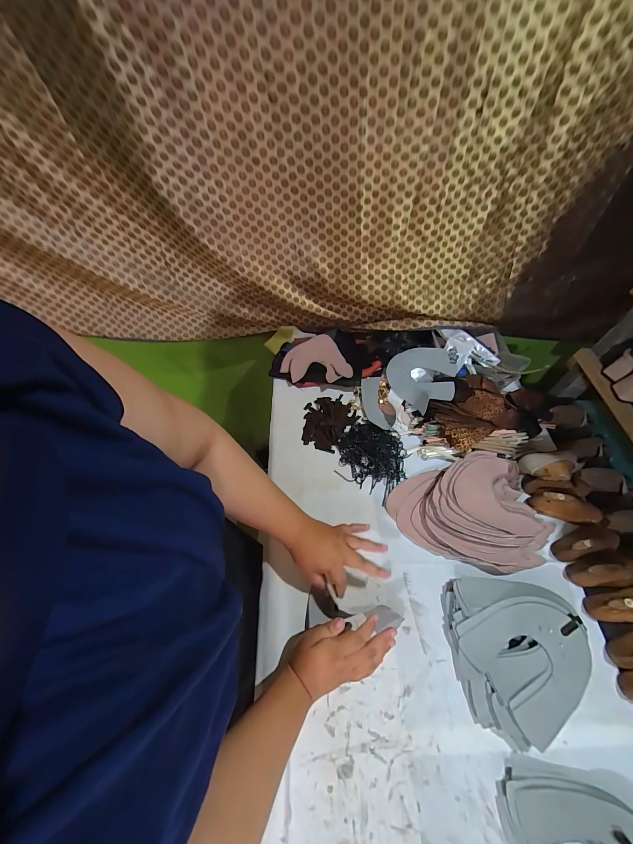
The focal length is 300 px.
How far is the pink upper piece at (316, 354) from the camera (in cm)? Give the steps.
Edges: (279, 370), (353, 370)
True size ≈ 20.2 cm
Size in pixels = 353 - 279 = 74 px
Depth = focal length · true size / size in pixels = 300 · 20.2 / 74 = 81.9 cm
